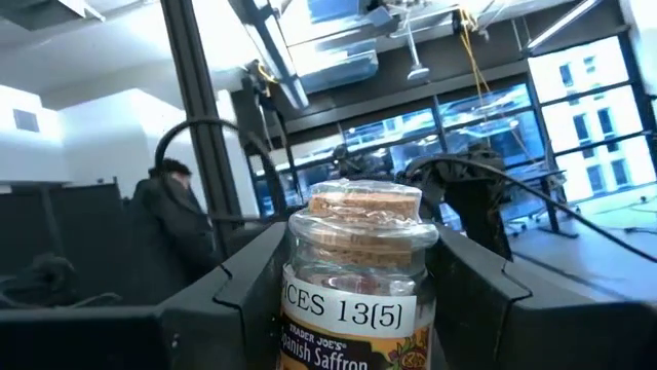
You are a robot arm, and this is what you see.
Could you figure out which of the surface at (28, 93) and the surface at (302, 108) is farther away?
The surface at (302, 108).
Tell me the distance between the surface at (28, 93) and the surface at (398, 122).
12.6 ft.
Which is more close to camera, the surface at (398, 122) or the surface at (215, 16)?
The surface at (215, 16).
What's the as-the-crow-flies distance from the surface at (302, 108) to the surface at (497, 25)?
8.9 ft.
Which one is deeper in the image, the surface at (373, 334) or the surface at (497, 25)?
The surface at (497, 25).
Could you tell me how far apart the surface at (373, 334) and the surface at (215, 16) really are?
10.6 ft.
